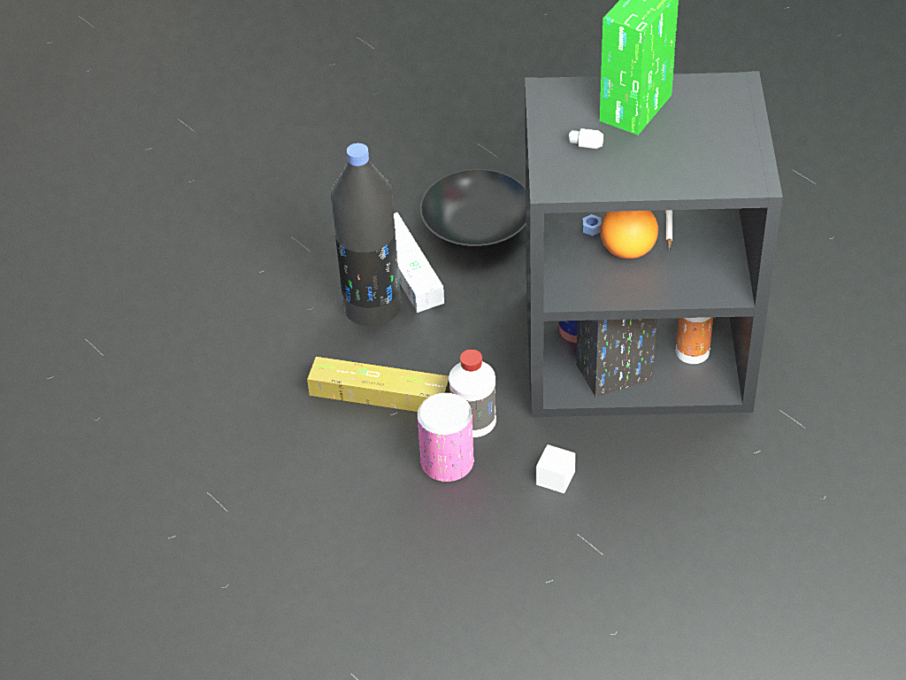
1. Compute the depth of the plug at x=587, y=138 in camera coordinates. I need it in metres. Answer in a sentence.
The plug at x=587, y=138 is at a depth of 2.30 m.
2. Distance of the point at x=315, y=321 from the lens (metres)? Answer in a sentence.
The distance from the camera to the point at x=315, y=321 is 2.69 m.
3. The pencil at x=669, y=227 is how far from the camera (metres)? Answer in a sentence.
The camera depth at the pencil at x=669, y=227 is 2.48 m.
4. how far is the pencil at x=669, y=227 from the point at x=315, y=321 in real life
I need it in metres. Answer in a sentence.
The distance of the point at x=315, y=321 from the pencil at x=669, y=227 is about 0.57 m.
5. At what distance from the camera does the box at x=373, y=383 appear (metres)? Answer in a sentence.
From the lens, the box at x=373, y=383 is about 2.55 m away.
